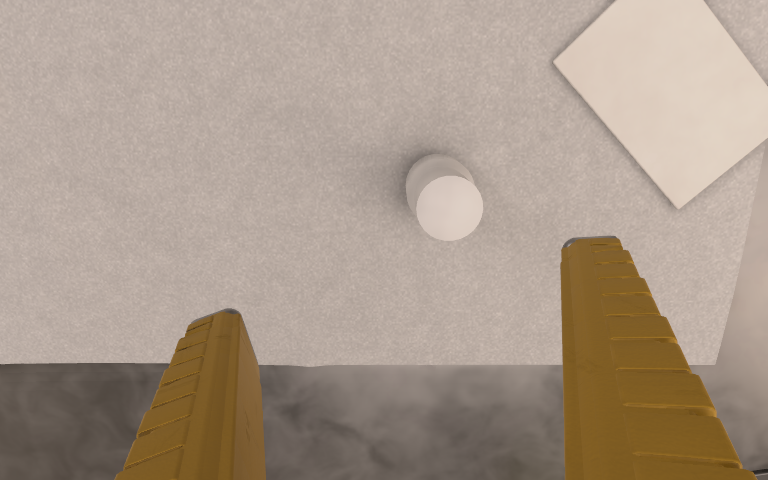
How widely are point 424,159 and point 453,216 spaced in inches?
4.74

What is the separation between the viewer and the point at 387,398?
568mm

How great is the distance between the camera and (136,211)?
1.666ft

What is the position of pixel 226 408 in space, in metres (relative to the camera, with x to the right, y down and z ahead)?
(-0.038, 0.040, 0.104)

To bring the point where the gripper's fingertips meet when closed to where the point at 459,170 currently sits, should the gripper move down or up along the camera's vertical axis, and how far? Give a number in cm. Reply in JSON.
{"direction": "up", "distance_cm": 9.4}

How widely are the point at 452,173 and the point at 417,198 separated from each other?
0.037 meters

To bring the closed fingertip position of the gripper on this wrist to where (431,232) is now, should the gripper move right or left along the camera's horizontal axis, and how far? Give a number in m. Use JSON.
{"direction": "right", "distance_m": 0.033}

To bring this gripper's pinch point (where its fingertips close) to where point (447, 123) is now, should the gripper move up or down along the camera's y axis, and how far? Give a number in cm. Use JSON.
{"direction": "up", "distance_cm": 15.2}

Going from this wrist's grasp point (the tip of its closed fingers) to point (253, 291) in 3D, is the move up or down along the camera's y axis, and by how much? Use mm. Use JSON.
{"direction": "down", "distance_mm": 37}

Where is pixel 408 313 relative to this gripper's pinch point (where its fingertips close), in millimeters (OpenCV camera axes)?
(23, 65, 366)

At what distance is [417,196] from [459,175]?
0.040m

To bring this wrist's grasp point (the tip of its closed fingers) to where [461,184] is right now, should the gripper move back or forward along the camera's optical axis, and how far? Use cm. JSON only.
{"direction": "forward", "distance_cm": 18.9}

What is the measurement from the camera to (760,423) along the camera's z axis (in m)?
0.560

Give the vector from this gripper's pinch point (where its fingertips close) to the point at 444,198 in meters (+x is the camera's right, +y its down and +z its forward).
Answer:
(0.043, -0.060, 0.188)

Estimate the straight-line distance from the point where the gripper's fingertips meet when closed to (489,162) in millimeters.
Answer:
350

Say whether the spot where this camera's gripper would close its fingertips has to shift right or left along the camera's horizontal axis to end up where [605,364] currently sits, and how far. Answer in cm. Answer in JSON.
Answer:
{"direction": "right", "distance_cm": 3.6}

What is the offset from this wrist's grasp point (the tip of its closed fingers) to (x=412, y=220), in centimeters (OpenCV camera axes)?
(2.6, -4.9, 33.4)

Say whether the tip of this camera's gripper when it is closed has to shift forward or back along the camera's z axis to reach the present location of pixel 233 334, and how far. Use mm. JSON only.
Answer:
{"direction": "back", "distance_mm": 21}

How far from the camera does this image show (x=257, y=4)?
443 mm

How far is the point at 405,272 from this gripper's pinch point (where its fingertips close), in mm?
352
